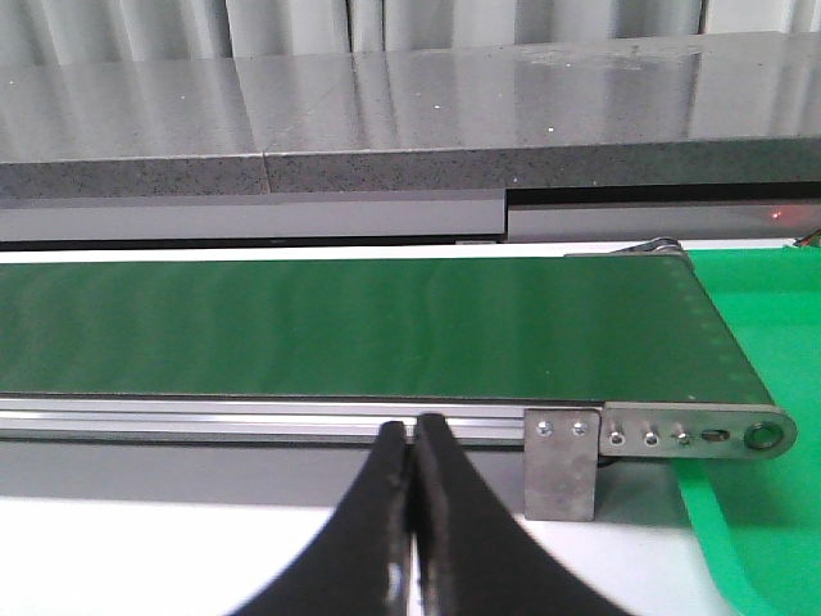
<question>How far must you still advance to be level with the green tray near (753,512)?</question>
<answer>6 inches</answer>
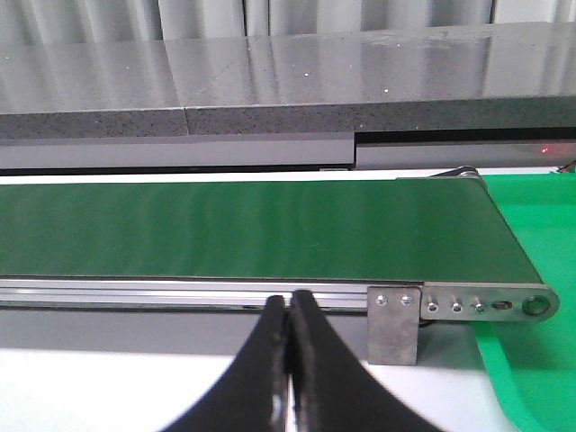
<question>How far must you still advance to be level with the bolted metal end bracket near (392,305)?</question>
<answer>6 inches</answer>
